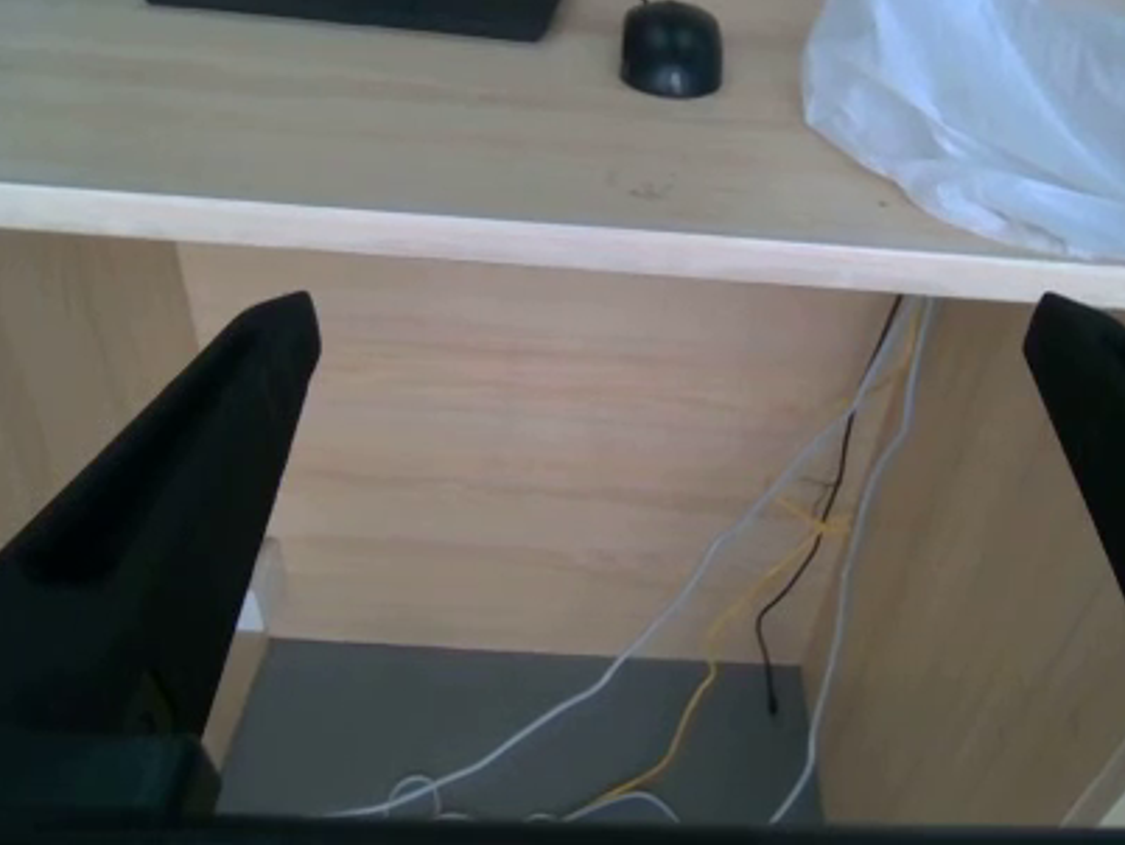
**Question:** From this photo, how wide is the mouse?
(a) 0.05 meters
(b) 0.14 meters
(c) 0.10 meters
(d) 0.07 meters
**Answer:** (a) 0.05 meters

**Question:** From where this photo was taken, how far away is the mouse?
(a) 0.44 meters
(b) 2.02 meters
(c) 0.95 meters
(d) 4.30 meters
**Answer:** (a) 0.44 meters

